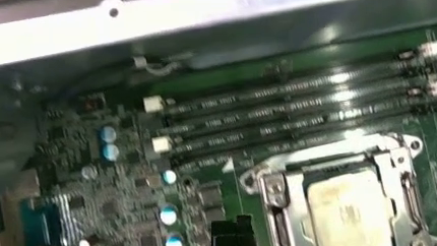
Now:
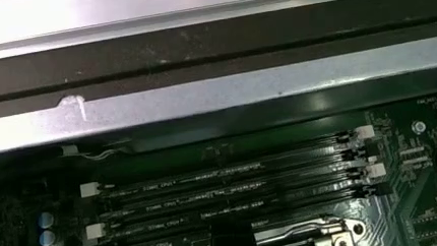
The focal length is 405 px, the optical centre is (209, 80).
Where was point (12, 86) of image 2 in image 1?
out of view
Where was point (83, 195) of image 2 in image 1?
[147, 109]
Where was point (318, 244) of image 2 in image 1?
[377, 158]
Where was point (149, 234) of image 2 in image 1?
[210, 148]
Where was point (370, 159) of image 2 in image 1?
[432, 76]
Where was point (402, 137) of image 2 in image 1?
out of view
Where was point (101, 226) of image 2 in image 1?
[166, 139]
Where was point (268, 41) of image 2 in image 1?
out of view
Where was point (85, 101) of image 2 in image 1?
out of view
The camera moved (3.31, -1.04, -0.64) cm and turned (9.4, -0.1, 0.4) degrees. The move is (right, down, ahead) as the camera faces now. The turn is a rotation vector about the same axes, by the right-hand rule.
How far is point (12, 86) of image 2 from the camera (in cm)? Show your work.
In image 1: out of view, so can't triangulate
Depth by eye ≈ 7.9 cm
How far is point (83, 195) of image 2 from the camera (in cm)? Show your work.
In image 1: (147, 109)
Lens distortion: small
With the camera's turn undone = (147, 109) rotated by (-9.4, 0.1, -0.4) degrees = (147, 178)
Disparity in x = 147 − 83 = 64 px
Pixels from centre = 147 − 209 = -62 px
Depth = (focal length × move right − pixels from centre × move ahead) / disparity = (405 × 3.31 − (-62) × (-0.64)) / 64 = (1340.55 − 39.68) / 64 = 1300.87 / 64 = 20.3 cm
